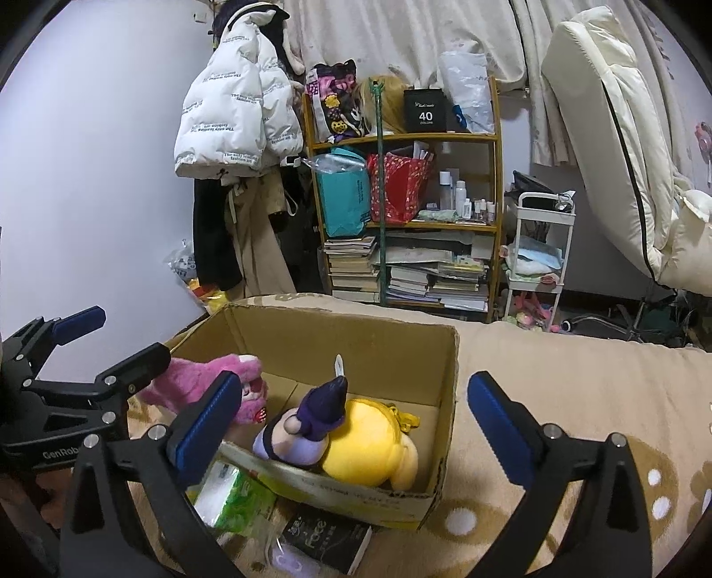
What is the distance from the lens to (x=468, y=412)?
266 mm

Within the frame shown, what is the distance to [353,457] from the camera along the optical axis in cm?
18.2

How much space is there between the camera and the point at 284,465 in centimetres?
12.6

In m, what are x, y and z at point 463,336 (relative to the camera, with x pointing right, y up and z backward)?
(0.163, -0.062, -0.389)

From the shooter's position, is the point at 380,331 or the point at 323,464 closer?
the point at 323,464

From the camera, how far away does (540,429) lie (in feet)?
0.21

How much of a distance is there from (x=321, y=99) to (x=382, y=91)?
0.22m

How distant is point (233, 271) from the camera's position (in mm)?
1040

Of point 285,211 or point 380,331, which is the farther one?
point 285,211

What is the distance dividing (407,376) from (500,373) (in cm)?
14.6

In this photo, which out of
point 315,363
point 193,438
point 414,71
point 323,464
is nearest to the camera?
point 193,438

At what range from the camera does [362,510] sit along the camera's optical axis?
0.463 feet

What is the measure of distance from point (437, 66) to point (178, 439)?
116.1 centimetres

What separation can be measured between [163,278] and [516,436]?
1.30 m

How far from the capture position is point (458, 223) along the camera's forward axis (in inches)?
35.42

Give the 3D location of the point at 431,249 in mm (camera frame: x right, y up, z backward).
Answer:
(295, 176, -1025)

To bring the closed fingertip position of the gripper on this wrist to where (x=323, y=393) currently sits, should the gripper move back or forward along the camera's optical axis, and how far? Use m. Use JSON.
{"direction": "forward", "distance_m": 0.044}

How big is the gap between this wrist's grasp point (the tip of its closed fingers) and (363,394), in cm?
17.9

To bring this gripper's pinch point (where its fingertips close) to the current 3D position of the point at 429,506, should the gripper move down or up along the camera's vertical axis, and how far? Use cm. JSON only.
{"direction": "down", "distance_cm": 7.9}

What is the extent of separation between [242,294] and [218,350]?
0.90 metres

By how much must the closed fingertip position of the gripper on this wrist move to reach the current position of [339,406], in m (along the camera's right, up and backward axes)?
(-0.012, -0.040, -0.048)

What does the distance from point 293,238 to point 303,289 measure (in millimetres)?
236

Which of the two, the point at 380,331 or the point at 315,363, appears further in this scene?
the point at 315,363

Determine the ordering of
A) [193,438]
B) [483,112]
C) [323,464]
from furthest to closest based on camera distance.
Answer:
[483,112] > [323,464] > [193,438]

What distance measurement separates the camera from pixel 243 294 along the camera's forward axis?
3.662ft

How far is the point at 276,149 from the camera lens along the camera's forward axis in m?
0.83

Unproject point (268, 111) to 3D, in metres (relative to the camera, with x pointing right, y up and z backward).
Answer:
(-0.288, 0.612, -0.734)
